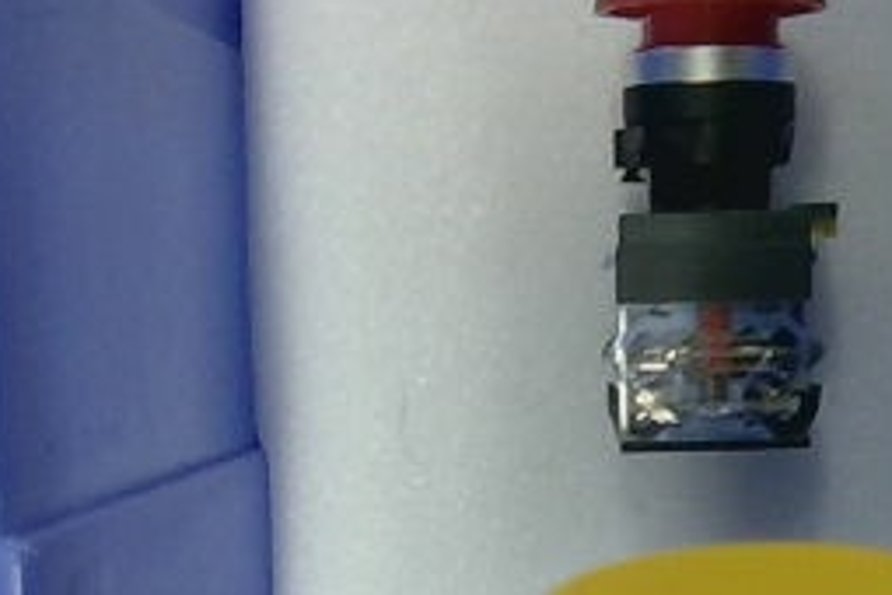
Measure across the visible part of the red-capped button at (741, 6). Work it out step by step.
True size ≈ 3.7 cm
Opposite edges: (596, 11), (823, 4)
Size in pixels = √((823 - 596)² + (11 - 4)²) = 227 px
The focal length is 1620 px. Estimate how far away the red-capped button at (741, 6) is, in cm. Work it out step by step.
Depth = focal length × true size / size in pixels = 1620 × 3.7 / 227 = 26.4 cm
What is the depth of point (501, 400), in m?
0.300
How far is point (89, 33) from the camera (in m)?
0.227
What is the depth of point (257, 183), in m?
0.296
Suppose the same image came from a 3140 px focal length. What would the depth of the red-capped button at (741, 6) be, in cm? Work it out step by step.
Depth = focal length × true size / size in pixels = 3140 × 3.7 / 227 = 51.2 cm
